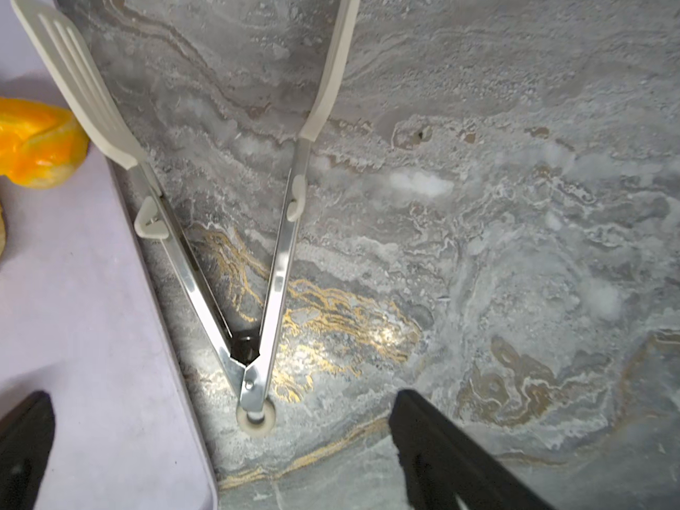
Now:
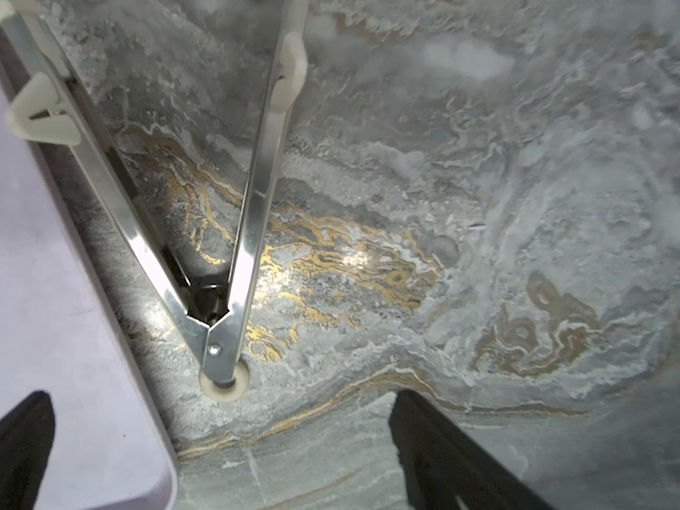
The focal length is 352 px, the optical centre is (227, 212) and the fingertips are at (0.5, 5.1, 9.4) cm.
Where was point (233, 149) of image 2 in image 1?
[263, 240]
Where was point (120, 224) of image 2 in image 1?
[187, 289]
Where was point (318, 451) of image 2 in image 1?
[334, 488]
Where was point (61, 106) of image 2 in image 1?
[158, 215]
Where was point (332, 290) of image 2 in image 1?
[338, 345]
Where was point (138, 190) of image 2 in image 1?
[198, 266]
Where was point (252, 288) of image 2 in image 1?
[277, 340]
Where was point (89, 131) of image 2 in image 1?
[172, 229]
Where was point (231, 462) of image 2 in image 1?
[260, 494]
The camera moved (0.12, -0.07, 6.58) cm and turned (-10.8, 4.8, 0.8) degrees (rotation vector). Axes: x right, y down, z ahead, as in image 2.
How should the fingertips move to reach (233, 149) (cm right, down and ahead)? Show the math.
In image 1: (263, 240)
Lens distortion: small, but non-square pixels can throw off triangulation
Depth: about 14.0 cm
Right of the camera: about 0.2 cm
Down from the camera: about -2.3 cm
Offset = (right, down, depth) - fingertips = (0.2, -2.3, 14.0) - (0.5, 5.1, 9.4) = (-0.3, -7.4, 4.6) cm
Between the fingers? no
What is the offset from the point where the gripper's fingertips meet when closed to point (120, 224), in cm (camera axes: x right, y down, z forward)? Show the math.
In image 1: (187, 289)
Lens distortion: small
Corrected for the turn = (187, 289) rotated by (10.8, -4.8, -0.8) degrees = (159, 223)
Parallax in x = 159 - 120 = 39 px
Pixels from centre = 159 - 227 = -68 px
Depth = (focal length * move right - pixels from centre * move ahead) / parallax = (352 * 0.12 - (-68) * 6.58) / 39 = (42.24 - (-447.44)) / 39 = 489.68 / 39 = 12.6 cm
Right of the camera = (x - centre x) * depth / focal length = (120 - 227) * 12.6 / 352 = -3.8 cm
Down from the camera = (y - centre y) * depth / focal length = (224 - 212) * 12.6 / 352 = 0.4 cm
Offset = (right, down, depth) - fingertips = (-3.8, 0.4, 12.6) - (0.5, 5.1, 9.4) = (-4.3, -4.7, 3.2) cm
Between the fingers? no
